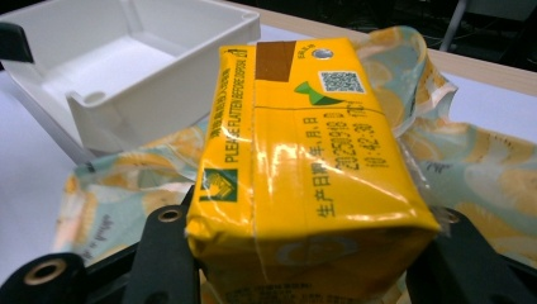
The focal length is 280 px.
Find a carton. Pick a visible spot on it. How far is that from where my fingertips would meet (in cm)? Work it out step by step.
Where the fingertips would meet: at (289, 167), depth ≈ 11.2 cm
Carton: at (304, 157), depth ≈ 6.5 cm
Ahead = object depth - fingertip depth = 6.5 - 11.2 = -4.7 cm
Right of the fingertips ≈ 0.0 cm
Down from the fingertips ≈ -0.5 cm
Distance = √(ahead² + right² + down²) = √((-4.7)² + 0.0² + (-0.5)²) = 4.7 cm
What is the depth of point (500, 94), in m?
0.292
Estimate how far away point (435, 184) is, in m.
0.137
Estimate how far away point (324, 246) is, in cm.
5.8
